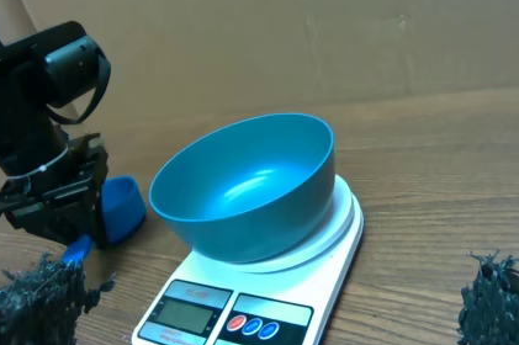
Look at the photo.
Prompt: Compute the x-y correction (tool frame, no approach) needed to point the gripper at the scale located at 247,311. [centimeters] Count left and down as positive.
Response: +2.6, +17.9

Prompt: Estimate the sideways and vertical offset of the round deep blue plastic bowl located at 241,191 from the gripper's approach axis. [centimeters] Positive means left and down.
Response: +4.3, +15.6

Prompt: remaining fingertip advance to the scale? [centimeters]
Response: 15.2

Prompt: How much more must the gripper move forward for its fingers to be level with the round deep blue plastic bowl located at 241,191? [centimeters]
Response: 28.6

